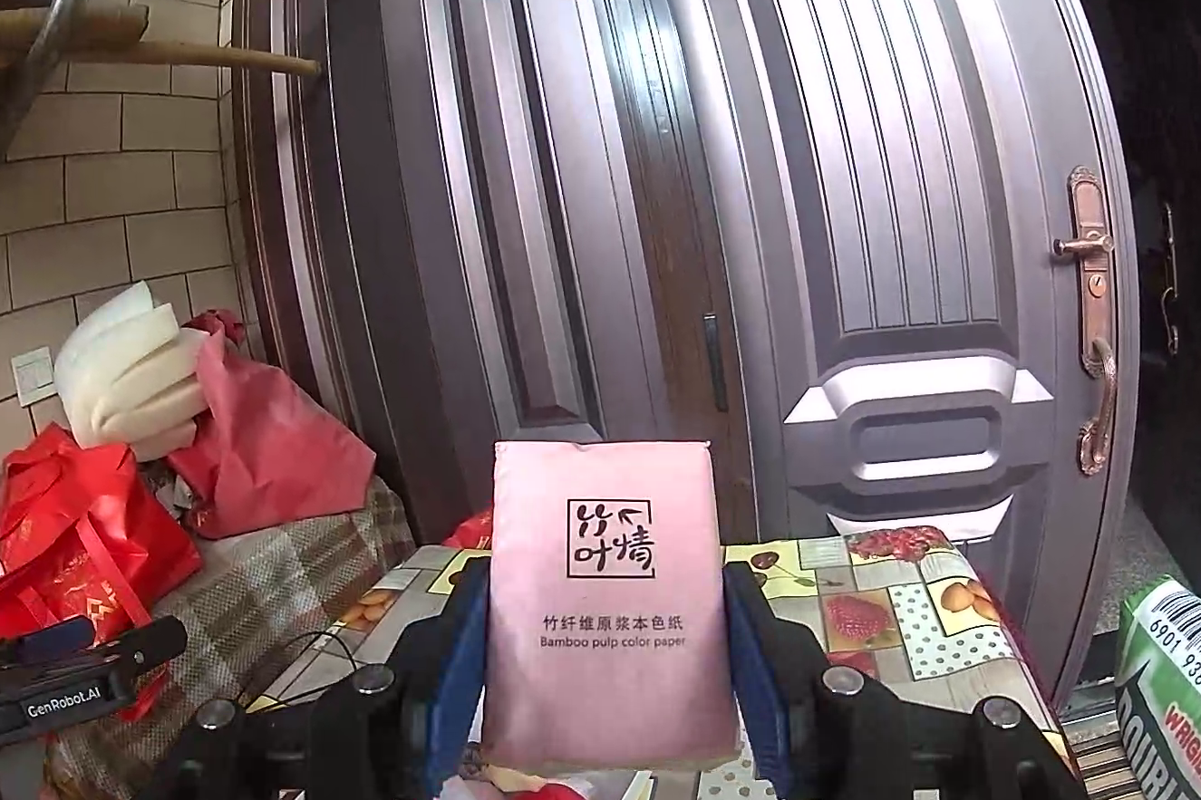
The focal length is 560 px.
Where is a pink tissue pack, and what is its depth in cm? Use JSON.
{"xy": [606, 609], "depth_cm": 10.7}
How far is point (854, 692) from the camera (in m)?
0.07
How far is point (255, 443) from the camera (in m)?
0.71
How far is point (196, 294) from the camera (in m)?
0.90
